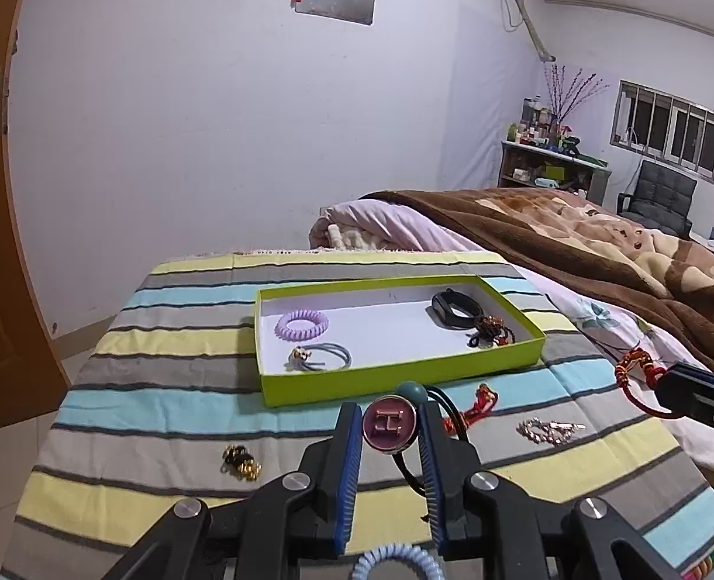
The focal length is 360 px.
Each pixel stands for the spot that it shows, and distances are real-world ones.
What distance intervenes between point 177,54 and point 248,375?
122.2 cm

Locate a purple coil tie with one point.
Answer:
[301,324]

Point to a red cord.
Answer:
(478, 407)

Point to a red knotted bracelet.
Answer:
[639,372]

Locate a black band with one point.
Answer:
(458, 309)

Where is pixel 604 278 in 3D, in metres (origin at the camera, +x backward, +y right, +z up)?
(-0.682, 0.564, 0.037)

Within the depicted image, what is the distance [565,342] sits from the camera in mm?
372

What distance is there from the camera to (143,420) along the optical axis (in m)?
0.250

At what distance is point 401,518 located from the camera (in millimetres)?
196

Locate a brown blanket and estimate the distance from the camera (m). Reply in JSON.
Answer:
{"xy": [659, 255], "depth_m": 0.689}

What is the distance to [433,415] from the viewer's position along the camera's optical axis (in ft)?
0.349

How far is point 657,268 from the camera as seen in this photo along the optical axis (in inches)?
26.45

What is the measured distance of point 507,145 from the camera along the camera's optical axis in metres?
2.311

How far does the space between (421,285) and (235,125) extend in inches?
44.23

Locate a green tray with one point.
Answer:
(396,378)

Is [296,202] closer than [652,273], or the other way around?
[652,273]

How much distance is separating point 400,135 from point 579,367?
1.639 meters

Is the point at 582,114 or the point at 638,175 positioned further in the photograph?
the point at 582,114

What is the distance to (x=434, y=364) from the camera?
29.9 centimetres

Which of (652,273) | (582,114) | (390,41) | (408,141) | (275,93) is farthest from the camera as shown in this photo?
(582,114)

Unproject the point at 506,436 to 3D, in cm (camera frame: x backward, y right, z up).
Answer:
(-25.8, 12.1, -11.9)

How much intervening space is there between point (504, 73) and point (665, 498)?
2608 mm

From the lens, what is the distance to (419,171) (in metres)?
1.916
